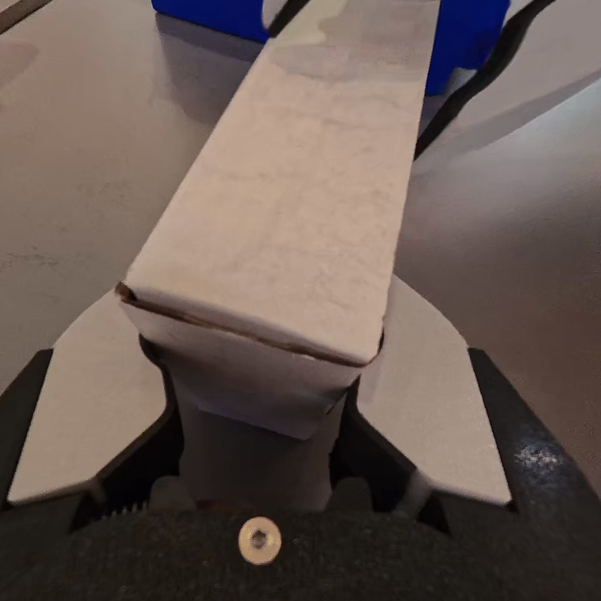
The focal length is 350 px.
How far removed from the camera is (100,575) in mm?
43

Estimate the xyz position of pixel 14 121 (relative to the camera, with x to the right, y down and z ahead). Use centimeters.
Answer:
(-20.1, -12.5, 22.4)

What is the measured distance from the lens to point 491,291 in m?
0.21

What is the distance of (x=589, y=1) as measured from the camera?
0.09m

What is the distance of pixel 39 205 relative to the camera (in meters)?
0.20

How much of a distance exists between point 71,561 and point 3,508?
0.061 feet

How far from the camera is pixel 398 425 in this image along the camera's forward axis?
72 mm

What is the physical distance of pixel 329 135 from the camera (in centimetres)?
8.9

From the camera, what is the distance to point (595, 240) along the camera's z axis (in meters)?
0.24

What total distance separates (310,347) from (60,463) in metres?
0.05

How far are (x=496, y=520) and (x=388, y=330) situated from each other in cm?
4.7

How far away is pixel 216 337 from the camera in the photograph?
72 millimetres

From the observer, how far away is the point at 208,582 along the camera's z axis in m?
0.04

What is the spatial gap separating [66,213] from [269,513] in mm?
215

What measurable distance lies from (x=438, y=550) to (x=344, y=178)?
0.07 meters

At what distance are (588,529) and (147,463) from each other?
74mm

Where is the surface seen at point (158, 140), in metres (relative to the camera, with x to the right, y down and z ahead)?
(-0.100, -0.111, 0.233)

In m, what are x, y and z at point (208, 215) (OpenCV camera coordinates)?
(-0.020, -0.019, 0.074)
